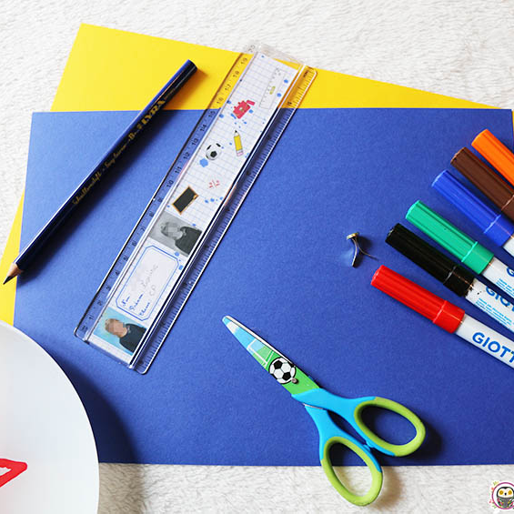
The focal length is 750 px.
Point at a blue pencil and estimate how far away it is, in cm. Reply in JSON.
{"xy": [100, 170], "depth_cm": 45.3}
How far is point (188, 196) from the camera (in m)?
0.455
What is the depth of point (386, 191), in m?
0.456
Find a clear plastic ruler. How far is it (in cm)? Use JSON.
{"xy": [195, 206], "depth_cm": 45.4}
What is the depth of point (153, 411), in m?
0.444
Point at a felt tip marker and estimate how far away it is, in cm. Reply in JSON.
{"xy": [490, 342], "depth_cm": 43.4}
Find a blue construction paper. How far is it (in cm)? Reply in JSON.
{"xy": [273, 295], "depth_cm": 45.1}
